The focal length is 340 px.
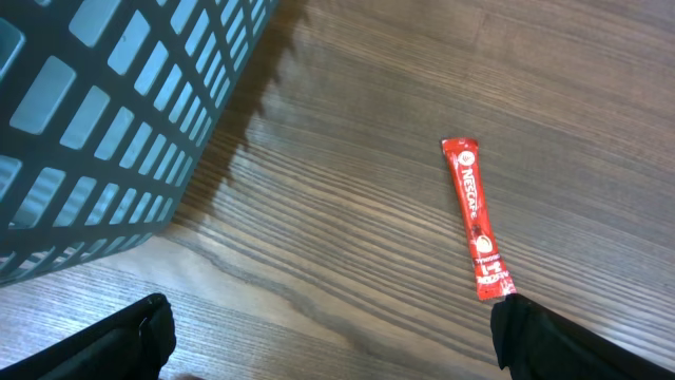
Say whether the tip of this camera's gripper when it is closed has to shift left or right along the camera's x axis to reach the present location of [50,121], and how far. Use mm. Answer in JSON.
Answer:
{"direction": "left", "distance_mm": 106}

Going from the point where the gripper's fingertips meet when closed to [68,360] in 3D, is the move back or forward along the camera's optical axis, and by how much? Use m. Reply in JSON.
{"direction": "back", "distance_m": 0.034}

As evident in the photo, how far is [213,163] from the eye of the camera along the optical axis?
323mm

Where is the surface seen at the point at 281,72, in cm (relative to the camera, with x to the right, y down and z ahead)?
(-5.8, -11.8, 34.0)

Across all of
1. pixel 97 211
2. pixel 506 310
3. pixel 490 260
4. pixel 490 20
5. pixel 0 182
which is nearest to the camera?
pixel 506 310

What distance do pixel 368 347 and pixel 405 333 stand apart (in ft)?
0.119

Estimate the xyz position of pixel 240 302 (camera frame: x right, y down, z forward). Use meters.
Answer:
(-0.088, 0.100, 0.308)

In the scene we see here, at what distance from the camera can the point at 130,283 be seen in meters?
0.304

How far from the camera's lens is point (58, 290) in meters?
0.300

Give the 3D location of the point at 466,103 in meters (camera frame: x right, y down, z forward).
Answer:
(0.130, -0.088, 0.347)

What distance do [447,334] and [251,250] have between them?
196 millimetres

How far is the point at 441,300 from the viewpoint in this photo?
318 millimetres

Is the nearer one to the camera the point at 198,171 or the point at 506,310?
the point at 506,310

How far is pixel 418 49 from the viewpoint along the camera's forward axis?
352 millimetres

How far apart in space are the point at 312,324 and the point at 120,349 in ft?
0.824

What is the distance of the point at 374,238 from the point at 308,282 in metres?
0.074

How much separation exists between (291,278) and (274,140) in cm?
13.0

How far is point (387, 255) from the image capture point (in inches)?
12.64

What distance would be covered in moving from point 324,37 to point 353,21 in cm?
3.6

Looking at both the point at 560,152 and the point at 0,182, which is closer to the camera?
the point at 0,182

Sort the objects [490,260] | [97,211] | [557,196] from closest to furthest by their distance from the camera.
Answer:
[97,211]
[490,260]
[557,196]

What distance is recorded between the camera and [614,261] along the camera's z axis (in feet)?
1.093

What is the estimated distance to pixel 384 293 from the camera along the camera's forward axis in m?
0.316

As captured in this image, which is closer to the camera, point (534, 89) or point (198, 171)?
point (198, 171)

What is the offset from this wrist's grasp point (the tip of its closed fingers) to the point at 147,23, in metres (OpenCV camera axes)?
(-0.085, -0.109, 0.057)

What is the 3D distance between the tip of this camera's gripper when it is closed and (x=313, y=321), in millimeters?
231

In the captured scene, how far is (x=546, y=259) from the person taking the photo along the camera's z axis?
1.081 ft
